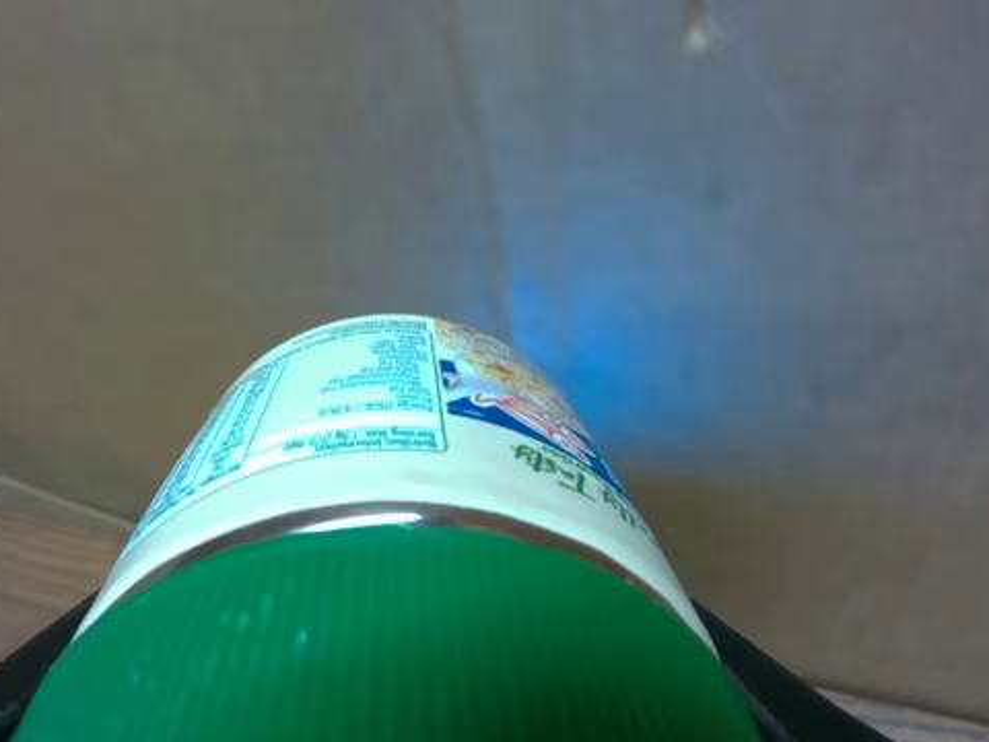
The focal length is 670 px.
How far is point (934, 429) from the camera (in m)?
0.153
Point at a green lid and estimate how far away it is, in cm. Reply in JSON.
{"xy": [384, 631], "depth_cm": 5.3}
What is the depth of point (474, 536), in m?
0.062
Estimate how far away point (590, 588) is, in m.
0.060
